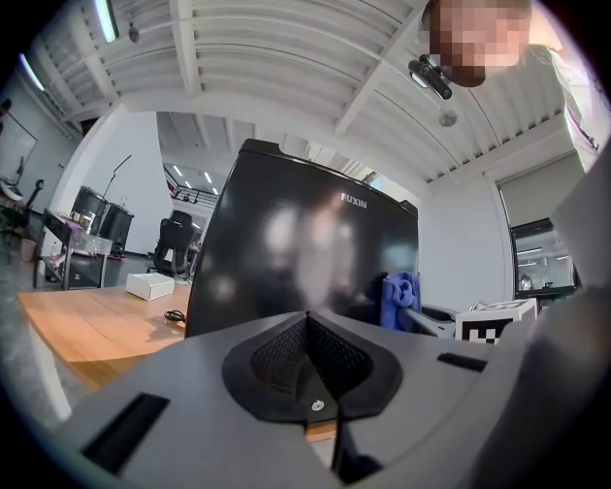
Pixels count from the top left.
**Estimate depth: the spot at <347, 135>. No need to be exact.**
The depth is 5 feet.

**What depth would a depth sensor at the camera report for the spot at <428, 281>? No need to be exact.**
Approximately 6 feet.

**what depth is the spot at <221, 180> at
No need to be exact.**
About 16 feet from the camera.

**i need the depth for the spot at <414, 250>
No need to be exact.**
It's about 1 foot away.

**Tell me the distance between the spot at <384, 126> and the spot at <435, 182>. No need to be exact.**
About 5 feet.

